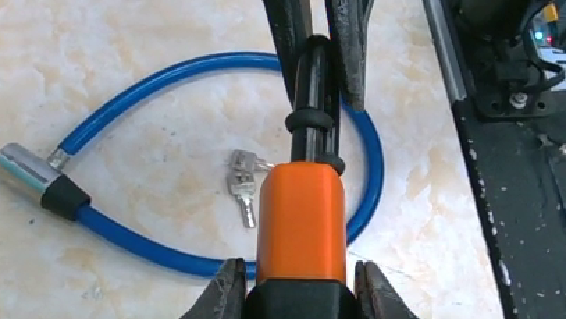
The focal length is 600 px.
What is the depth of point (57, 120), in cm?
41.2
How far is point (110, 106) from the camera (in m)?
0.41
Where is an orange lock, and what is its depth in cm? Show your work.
Location: (303, 213)
Opposite edges: (301, 162), (301, 279)
Size in the image = 279 - 162 = 117 px
Actual size: about 2.5 cm
Depth = focal length * actual size / size in the image = 600 * 2.5 / 117 = 12.8 cm
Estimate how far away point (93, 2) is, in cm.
46.0
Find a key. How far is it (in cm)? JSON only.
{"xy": [242, 183], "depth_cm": 41.4}
